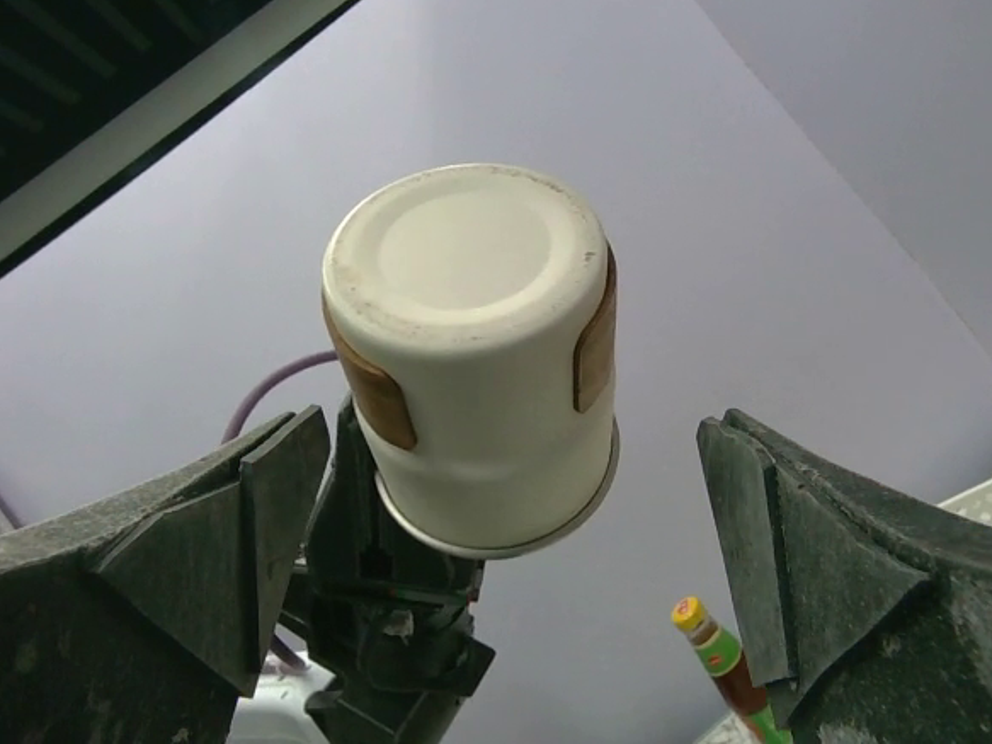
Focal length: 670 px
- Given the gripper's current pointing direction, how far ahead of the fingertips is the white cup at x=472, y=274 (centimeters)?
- 1.9 centimeters
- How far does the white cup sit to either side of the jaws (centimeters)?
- left: 0.8 centimeters
